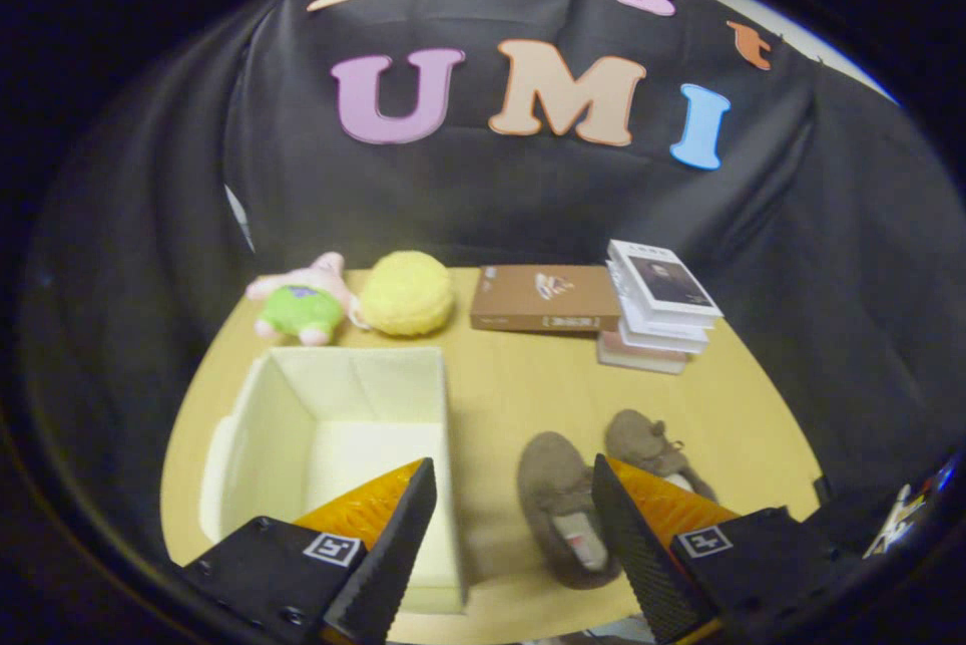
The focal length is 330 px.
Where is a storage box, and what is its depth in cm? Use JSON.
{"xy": [337, 416], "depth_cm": 36.4}
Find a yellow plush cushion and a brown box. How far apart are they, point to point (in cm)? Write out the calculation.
Yellow plush cushion: pixel (409, 293), depth ~ 48.3 cm
Brown box: pixel (533, 298), depth ~ 57.5 cm
Gap in the image plane ~ 19.5 cm
Depth gap = 57.5 - 48.3 = 9.2 cm
Total distance = sqrt(gap in the image plane**2 + depth gap**2) = sqrt(19.5**2 + 9.2**2) = 21.6 cm
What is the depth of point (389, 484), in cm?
11.4
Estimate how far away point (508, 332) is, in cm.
57.7
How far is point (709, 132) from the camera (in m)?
0.61
